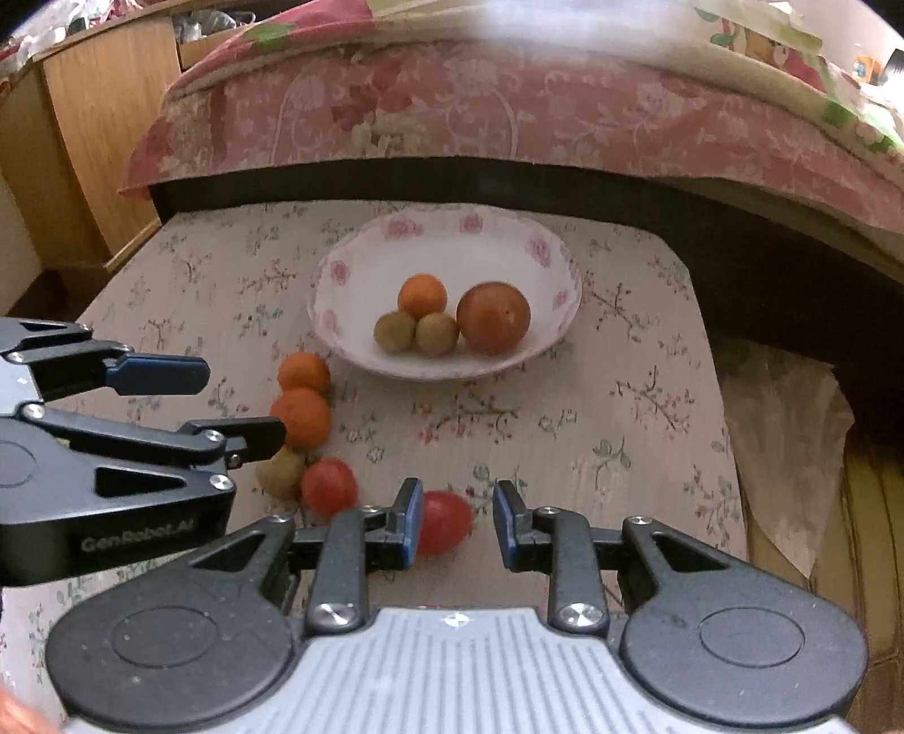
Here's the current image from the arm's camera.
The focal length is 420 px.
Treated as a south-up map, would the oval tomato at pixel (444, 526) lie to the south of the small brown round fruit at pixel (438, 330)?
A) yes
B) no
B
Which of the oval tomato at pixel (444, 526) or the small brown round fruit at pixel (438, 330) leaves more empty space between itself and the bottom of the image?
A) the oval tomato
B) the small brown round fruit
B
